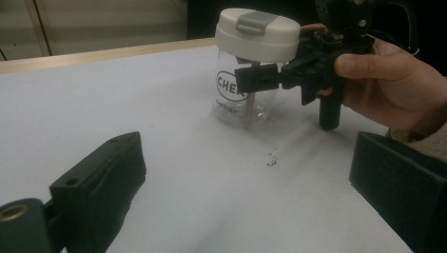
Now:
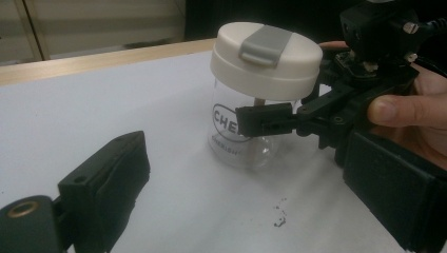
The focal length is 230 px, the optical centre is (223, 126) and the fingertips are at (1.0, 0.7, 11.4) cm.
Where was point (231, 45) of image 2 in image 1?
[230, 20]
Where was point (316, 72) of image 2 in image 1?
[296, 41]
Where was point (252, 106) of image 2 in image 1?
[248, 67]
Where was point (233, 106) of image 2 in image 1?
[233, 70]
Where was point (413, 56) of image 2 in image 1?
[363, 22]
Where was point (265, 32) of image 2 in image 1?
[256, 13]
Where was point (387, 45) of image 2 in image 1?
[348, 18]
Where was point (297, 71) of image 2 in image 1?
[280, 38]
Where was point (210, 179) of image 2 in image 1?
[214, 135]
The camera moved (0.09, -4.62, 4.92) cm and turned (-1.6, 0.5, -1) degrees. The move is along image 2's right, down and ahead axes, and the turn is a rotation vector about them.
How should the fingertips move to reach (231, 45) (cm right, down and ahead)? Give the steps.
Same point in image 1: (230, 20)
Lens distortion: small
With the camera's turn undone = (230, 20) rotated by (1.6, -0.5, 1) degrees = (230, 12)
Disparity in y = 12 - 45 = -33 px
Pixels from centre = 12 - 126 = -114 px
Depth = (focal length * move down - pixels from centre * move ahead) / disparity = (230 * (-4.62) - (-114) * 4.92) / (-33) = (-1062.6 - (-560.88)) / (-33) = -501.72 / (-33) = 15.2 cm
Right of the camera = (x - centre x) * depth / focal length = (231 - 223) * 15.2 / 230 = 0.5 cm
Down from the camera = (y - centre y) * depth / focal length = (45 - 126) * 15.2 / 230 = -5.4 cm
From the fingertips = (right, down, depth) - fingertips = (0.5, -5.4, 15.2) - (1.0, 0.7, 11.4) = (-0.5, -6.1, 3.8) cm
Would the fingertips close on that exact spot? no
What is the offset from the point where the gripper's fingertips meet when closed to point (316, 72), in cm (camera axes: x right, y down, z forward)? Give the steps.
Same point in image 1: (296, 41)
Lens distortion: small
With the camera's turn undone = (296, 41) rotated by (1.6, -0.5, 1) degrees = (296, 35)
Disparity in y = 35 - 72 = -37 px
Pixels from centre = 35 - 126 = -91 px
Depth = (focal length * move down - pixels from centre * move ahead) / disparity = (230 * (-4.62) - (-91) * 4.92) / (-37) = (-1062.6 - (-447.72)) / (-37) = -614.88 / (-37) = 16.6 cm
Right of the camera = (x - centre x) * depth / focal length = (316 - 223) * 16.6 / 230 = 6.7 cm
Down from the camera = (y - centre y) * depth / focal length = (72 - 126) * 16.6 / 230 = -3.9 cm
From the fingertips = (right, down, depth) - fingertips = (6.7, -3.9, 16.6) - (1.0, 0.7, 11.4) = (5.7, -4.6, 5.2) cm
Would the fingertips close on that exact spot? no
